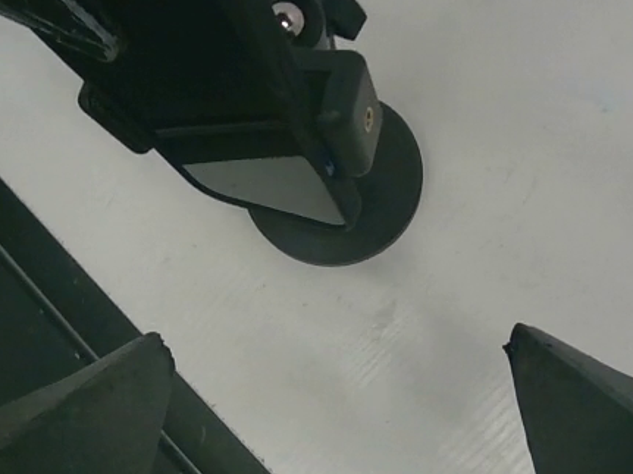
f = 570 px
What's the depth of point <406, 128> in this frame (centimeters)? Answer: 35.6
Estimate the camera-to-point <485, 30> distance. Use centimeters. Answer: 37.0
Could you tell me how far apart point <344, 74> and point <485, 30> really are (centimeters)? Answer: 24.3
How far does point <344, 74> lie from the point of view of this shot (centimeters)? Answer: 16.6
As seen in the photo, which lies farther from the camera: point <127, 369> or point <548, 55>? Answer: point <548, 55>
